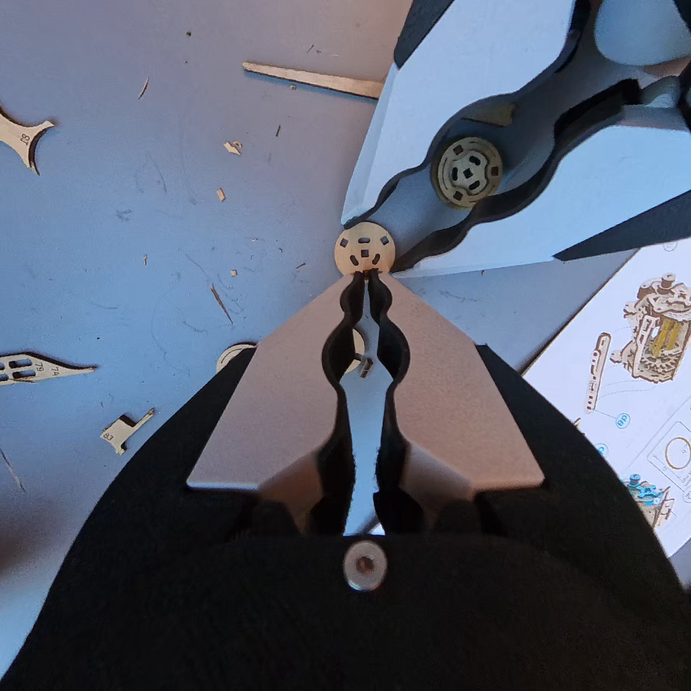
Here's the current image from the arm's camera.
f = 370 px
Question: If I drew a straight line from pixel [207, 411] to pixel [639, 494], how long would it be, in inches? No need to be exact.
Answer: 9 in

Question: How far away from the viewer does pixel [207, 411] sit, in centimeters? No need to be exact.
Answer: 8 cm

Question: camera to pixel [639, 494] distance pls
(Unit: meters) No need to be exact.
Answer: 0.19 m

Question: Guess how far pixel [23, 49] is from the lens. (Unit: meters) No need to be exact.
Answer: 0.13 m

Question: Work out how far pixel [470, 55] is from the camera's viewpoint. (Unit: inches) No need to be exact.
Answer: 3 in

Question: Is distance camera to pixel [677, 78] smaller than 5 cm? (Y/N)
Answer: N

